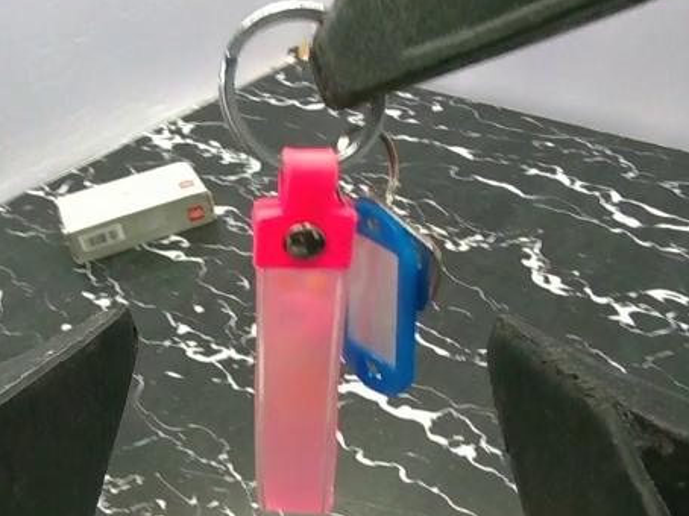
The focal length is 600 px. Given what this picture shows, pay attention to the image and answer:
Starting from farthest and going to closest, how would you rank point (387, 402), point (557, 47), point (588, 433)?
point (557, 47) > point (387, 402) > point (588, 433)

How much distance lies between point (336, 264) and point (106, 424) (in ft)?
0.209

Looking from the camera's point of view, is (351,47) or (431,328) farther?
(431,328)

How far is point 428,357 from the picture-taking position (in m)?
0.366

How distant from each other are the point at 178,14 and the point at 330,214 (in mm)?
632

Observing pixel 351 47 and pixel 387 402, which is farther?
pixel 387 402

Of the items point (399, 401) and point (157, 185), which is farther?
point (157, 185)

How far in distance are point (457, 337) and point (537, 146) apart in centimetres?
27.5

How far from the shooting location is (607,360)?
0.361 metres

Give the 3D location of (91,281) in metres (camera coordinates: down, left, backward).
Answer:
(0.018, 0.188, -0.434)

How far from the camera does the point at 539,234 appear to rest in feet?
1.514

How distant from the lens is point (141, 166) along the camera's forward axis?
22.58 inches

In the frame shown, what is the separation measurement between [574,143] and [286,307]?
1.733ft

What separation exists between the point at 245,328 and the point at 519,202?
25.3 cm

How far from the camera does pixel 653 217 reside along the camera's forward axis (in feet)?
1.560

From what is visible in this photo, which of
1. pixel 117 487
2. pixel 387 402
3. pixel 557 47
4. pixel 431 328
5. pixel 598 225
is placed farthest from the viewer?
pixel 557 47

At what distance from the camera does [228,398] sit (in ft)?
1.131

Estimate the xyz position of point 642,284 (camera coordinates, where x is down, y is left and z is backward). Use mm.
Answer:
(18, -203, -413)

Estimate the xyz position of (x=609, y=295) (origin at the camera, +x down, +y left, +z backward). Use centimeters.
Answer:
(2.5, -17.7, -40.7)

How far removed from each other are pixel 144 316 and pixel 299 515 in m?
0.183

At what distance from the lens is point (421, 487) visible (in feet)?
0.978

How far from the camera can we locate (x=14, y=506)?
88 millimetres

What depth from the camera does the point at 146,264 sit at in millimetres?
449
